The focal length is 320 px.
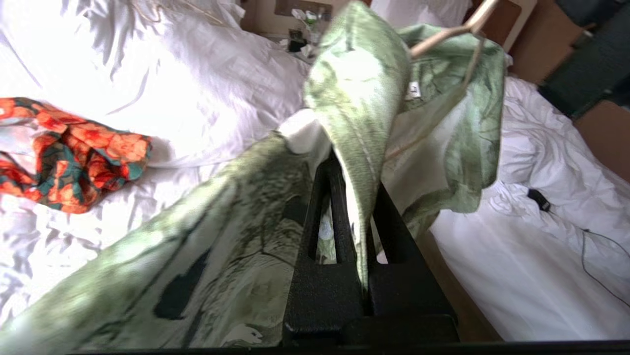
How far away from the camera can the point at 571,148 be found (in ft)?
4.209

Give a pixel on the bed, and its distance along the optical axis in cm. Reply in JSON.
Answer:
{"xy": [197, 98], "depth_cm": 85.9}

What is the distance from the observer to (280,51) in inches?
44.68

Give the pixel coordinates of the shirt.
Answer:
[206,256]

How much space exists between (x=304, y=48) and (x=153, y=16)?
0.859 m

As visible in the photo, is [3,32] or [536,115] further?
[536,115]

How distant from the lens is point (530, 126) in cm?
121.9

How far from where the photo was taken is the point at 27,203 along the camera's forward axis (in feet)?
2.386

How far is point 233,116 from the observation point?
3.022 ft

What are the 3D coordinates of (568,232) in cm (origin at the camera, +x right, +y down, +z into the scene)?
(91.7, 18.9, 112.7)

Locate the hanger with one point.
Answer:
[445, 32]

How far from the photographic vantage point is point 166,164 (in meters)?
0.882

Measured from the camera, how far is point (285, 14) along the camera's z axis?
1749 mm

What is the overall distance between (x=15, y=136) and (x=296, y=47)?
50.33 inches

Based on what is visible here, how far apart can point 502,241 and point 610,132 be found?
1.778 m

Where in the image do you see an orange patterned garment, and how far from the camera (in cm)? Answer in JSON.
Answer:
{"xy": [69, 152], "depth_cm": 72.2}

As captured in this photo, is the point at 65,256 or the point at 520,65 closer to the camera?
the point at 65,256

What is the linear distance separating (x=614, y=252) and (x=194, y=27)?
1.568 m

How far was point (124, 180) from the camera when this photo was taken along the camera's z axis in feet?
2.609

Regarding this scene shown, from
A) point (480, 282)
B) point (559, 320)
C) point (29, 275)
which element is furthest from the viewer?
point (480, 282)

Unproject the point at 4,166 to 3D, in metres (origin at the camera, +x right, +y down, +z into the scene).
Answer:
(-0.725, -0.031, 0.734)
